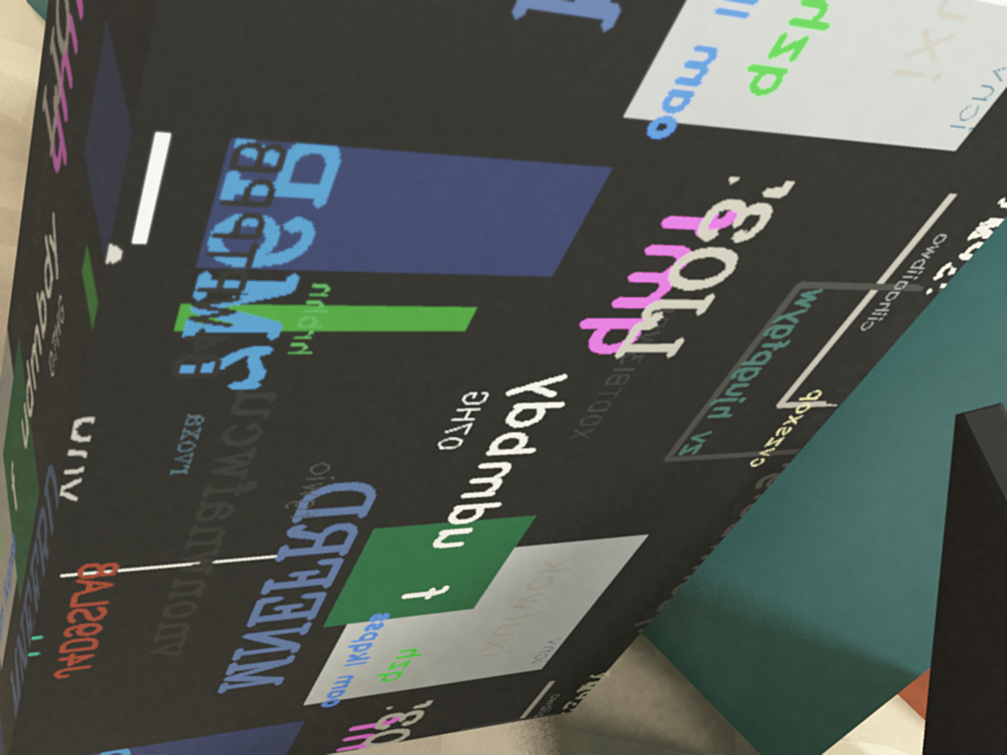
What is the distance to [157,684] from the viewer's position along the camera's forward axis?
0.248 meters

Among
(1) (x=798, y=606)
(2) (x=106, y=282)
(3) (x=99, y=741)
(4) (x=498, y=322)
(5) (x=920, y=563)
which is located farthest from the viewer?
(1) (x=798, y=606)

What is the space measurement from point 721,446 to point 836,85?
3.63 inches

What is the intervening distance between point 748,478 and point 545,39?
13.8cm

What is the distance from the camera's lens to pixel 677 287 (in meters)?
0.197

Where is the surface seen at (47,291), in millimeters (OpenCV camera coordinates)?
(-72, -14, 195)

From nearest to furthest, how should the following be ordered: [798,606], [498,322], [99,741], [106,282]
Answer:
1. [106,282]
2. [498,322]
3. [99,741]
4. [798,606]

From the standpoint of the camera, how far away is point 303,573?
231 mm

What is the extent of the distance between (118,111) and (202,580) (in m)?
0.102

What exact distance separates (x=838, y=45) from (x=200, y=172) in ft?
0.281

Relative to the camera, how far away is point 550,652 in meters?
0.302

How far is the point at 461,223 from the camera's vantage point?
0.553 ft

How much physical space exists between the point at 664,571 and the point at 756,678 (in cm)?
8.0

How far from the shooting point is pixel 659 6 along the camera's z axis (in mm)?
149

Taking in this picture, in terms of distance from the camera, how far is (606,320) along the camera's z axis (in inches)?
7.80

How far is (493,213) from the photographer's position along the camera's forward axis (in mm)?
169

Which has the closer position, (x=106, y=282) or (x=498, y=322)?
(x=106, y=282)

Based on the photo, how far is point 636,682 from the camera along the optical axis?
358 millimetres

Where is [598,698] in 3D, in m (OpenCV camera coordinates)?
(0.027, 0.091, 0.349)

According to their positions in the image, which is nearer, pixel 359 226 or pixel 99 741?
pixel 359 226

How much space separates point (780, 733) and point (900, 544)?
0.264 ft

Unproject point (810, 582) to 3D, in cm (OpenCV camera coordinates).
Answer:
(8.0, 5.4, 32.2)
